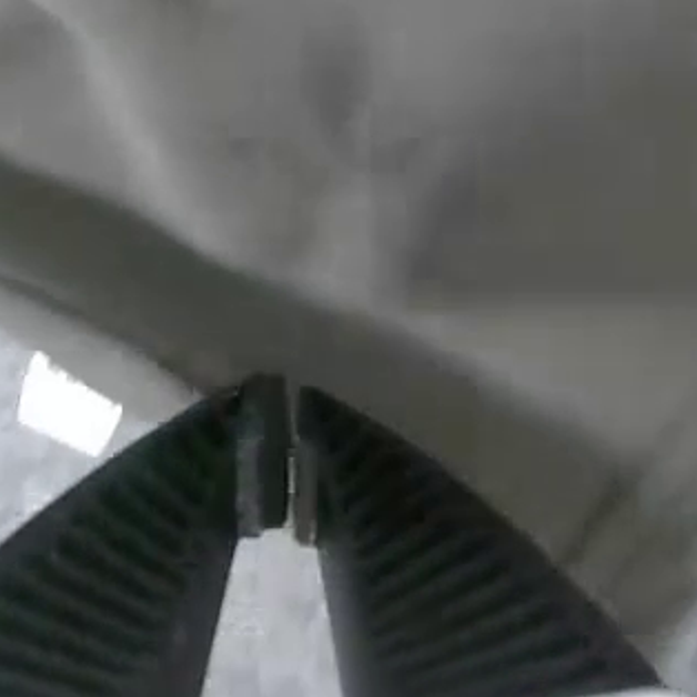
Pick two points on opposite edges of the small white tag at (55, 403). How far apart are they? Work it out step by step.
Real span ≈ 1.7 cm
Opposite edges: (22, 382), (108, 438)
Apparent span = √((108 − 22)² + (438 − 382)²) = 103 px
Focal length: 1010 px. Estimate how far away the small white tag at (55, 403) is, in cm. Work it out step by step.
Depth = focal length × real span / apparent span = 1010 × 1.7 / 103 = 16.7 cm
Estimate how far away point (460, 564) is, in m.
0.097
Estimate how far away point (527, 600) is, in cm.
9.1
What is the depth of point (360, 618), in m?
0.093
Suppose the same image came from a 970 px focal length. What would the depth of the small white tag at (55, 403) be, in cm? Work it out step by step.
Depth = focal length × real span / apparent span = 970 × 1.7 / 103 = 16.0 cm
